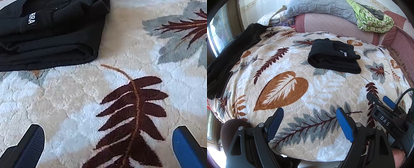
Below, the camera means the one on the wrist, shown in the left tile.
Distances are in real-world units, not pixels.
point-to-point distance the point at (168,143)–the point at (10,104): 156 millimetres
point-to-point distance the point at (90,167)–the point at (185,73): 116 millimetres
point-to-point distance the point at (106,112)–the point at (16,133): 83 millimetres
